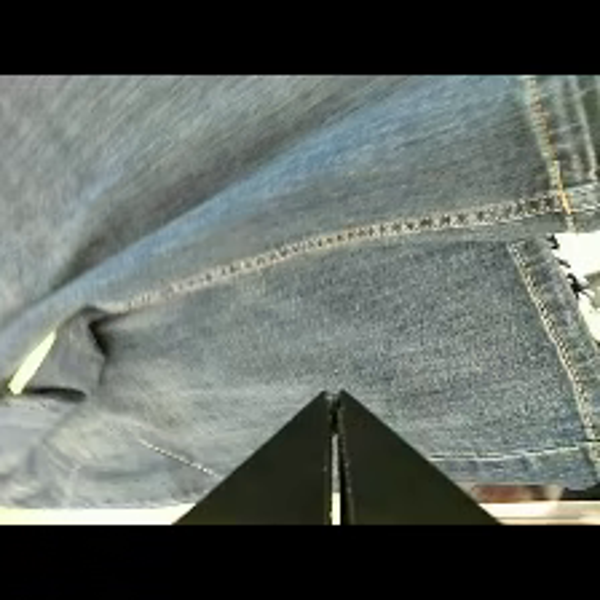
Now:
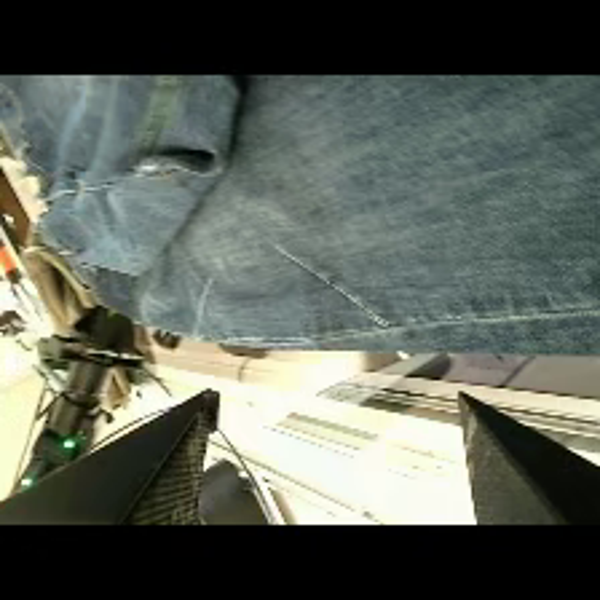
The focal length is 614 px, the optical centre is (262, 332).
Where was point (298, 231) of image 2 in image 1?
[158, 433]
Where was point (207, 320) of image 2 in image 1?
[78, 495]
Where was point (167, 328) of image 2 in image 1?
[34, 506]
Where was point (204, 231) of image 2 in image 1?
[71, 434]
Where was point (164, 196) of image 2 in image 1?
[34, 416]
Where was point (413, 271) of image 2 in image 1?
[246, 452]
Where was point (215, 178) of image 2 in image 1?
[82, 401]
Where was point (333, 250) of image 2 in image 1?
[187, 443]
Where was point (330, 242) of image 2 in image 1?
[184, 438]
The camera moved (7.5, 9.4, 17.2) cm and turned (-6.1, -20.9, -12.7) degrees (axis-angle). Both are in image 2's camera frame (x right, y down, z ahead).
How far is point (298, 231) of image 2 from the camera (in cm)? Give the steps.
Match in image 1: (158, 433)
Lens distortion: small
Without the rotation = (158, 433) rotated by (6.1, 20.9, 12.7) degrees = (370, 366)
Shift in y = 366 - 231 = 135 px
Pixels from centre = 366 - 332 = 34 px
Depth = (focal length * move down - pixels from centre * move ahead) / shift = (614 * 9.4 - 34 * 17.2) / 135 = (5771.6 - 584.8) / 135 = 5186.8 / 135 = 38.4 cm
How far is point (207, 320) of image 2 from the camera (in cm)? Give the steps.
Match in image 1: (78, 495)
Lens distortion: small
Without the rotation = (78, 495) rotated by (6.1, 20.9, 12.7) degrees = (285, 403)
Shift in y = 403 - 320 = 83 px
Pixels from centre = 403 - 332 = 71 px
Depth = (focal length * move down - pixels from centre * move ahead) / shift = (614 * 9.4 - 71 * 17.2) / 83 = (5771.6 - 1221.2) / 83 = 4550.4 / 83 = 54.8 cm
